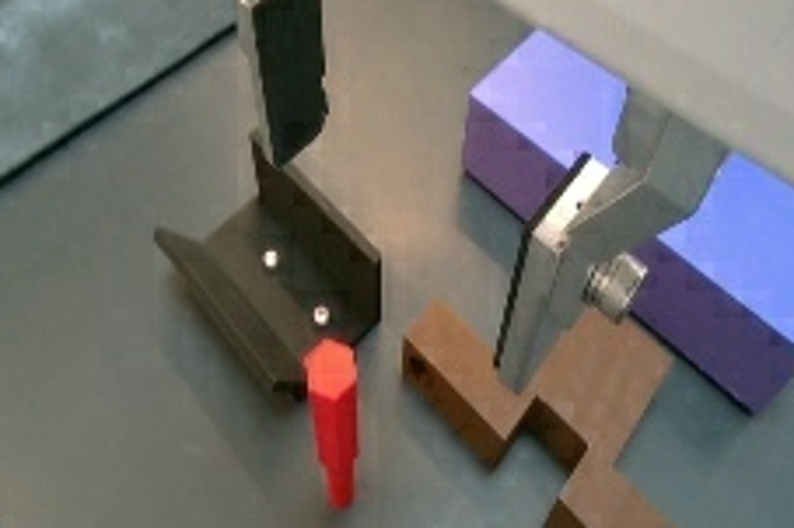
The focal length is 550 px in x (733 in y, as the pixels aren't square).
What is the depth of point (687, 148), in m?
0.086
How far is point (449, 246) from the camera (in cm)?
38.6
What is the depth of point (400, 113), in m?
0.446
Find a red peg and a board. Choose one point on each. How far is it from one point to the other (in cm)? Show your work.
Red peg: at (337, 424), depth ≈ 23.5 cm
Board: at (554, 117), depth ≈ 36.3 cm
Gap across the image ≈ 19.6 cm
Depth gap = 36.3 − 23.5 = 12.8 cm
Straight-line distance = √(gap across the image² + depth gap²) = √(19.6² + 12.8²) = 23.4 cm
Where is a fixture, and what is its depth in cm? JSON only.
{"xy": [274, 284], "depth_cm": 36.2}
